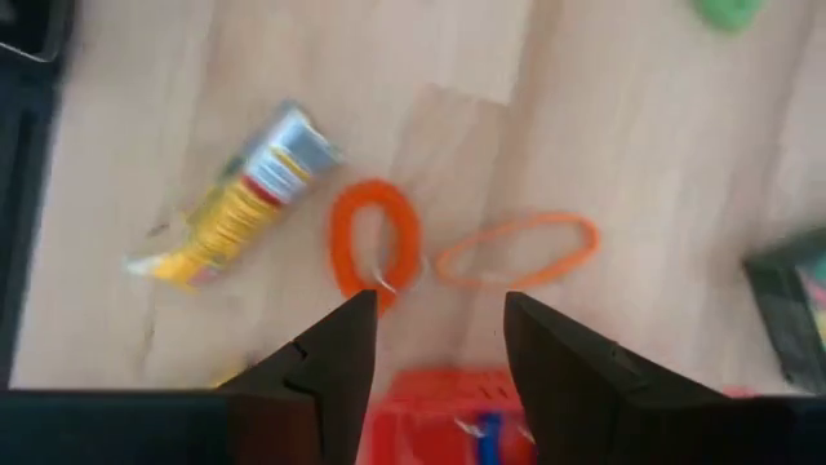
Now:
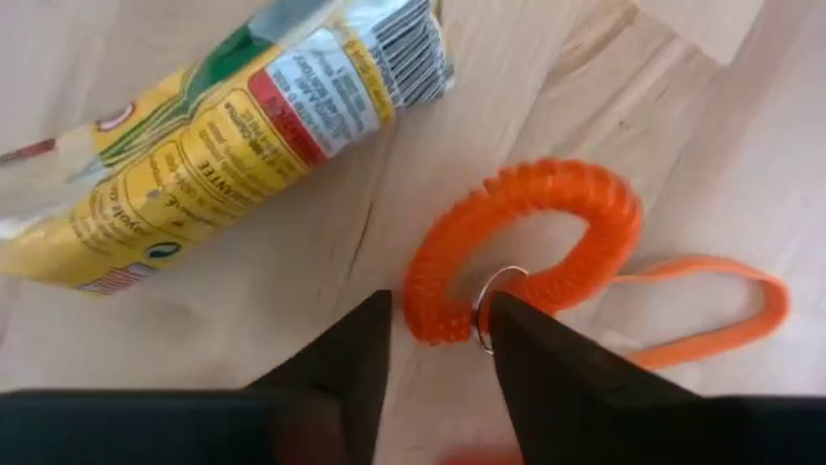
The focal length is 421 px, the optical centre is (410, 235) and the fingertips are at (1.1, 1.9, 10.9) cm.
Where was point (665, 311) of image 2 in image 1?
[519, 254]
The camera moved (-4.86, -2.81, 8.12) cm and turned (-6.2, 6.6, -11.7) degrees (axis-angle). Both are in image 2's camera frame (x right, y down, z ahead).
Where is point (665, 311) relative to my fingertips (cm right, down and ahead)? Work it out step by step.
Same point in image 1: (519, 254)
Lens distortion: small
Corrected for the turn = (519, 254) rotated by (6.2, -6.6, 11.7) degrees = (467, 225)
Shift in x = 467 - 665 = -198 px
Pixels from centre = 467 - 410 = 57 px
Depth = (focal length × move right - pixels from centre × move ahead) / shift = (421 × (-4.86) - 57 × 8.12) / (-198) = (-2046.06 - 462.84) / (-198) = -2508.9 / (-198) = 12.7 cm
Right of the camera = (x - centre x) × depth / focal length = (665 - 410) × 12.7 / 421 = 7.7 cm
Down from the camera = (y - centre y) × depth / focal length = (311 - 235) × 12.7 / 421 = 2.3 cm
Offset = (right, down, depth) - fingertips = (7.7, 2.3, 12.7) - (1.1, 1.9, 10.9) = (6.6, 0.4, 1.8) cm
Between the fingers? no
